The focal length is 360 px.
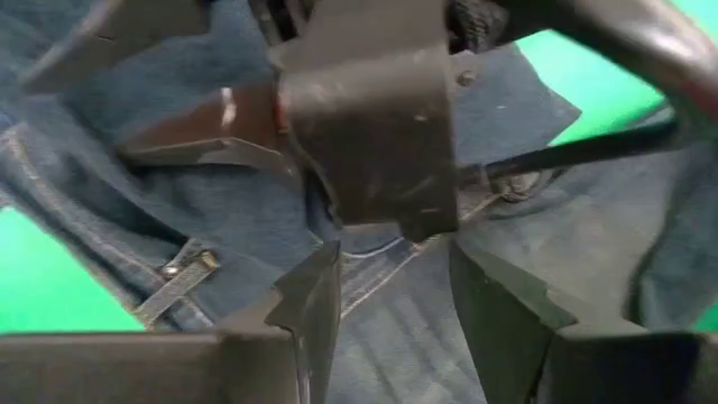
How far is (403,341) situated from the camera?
265 mm

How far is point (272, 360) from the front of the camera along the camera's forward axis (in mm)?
48

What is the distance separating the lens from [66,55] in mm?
107

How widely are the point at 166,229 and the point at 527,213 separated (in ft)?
0.81

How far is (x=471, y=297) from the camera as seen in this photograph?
0.288 feet

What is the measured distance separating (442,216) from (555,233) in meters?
0.23

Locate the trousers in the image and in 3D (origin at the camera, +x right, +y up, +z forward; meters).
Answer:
(224,213), at (-0.082, -0.006, 0.225)

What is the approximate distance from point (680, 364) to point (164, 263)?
248 millimetres

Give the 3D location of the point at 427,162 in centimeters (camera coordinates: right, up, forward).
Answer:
(1.5, 0.9, 7.6)

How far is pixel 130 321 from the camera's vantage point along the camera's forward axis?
257mm

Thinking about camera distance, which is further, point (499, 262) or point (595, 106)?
point (595, 106)

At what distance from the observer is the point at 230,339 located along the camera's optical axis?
36mm

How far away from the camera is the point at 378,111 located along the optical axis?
2.74 inches

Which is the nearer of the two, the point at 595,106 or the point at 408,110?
the point at 408,110

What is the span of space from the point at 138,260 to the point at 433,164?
0.724ft

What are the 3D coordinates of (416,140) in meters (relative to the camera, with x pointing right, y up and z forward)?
(0.012, 0.012, 0.073)

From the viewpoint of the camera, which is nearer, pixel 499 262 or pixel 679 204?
pixel 499 262

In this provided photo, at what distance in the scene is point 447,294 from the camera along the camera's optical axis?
262mm
